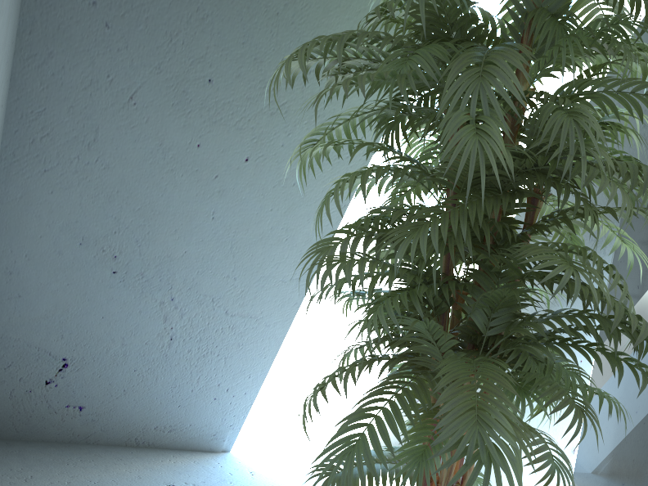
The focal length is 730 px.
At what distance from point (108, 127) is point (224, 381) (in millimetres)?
1257

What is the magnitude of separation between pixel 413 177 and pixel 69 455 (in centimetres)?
207

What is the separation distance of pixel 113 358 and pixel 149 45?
1.29m

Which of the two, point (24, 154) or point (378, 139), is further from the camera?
point (378, 139)

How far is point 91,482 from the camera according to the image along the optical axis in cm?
268

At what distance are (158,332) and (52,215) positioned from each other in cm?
64

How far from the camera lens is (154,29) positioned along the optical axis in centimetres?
207

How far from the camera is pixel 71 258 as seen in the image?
2508 mm

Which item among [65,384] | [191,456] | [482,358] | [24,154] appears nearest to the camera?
[482,358]

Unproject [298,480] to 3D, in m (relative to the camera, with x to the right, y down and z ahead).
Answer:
(-0.11, 1.03, 3.10)

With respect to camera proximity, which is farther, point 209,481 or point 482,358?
point 209,481

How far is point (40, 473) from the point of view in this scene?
8.81 feet

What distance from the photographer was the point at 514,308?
4.97 ft

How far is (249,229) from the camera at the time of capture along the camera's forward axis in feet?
8.43

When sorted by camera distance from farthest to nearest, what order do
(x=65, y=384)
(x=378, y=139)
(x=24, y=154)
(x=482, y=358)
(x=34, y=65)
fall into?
(x=65, y=384) → (x=378, y=139) → (x=24, y=154) → (x=34, y=65) → (x=482, y=358)

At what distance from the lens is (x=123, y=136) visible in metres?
2.26

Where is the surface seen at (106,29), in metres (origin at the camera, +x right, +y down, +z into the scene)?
(-0.59, -0.58, 2.05)

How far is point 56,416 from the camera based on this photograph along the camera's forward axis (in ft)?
9.79

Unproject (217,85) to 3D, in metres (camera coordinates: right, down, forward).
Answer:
(-0.32, -0.47, 2.21)

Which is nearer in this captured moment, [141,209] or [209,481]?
[141,209]

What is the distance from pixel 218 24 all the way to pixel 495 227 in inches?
40.8

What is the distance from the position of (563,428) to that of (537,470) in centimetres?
127

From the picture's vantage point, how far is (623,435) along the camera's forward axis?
8.63ft
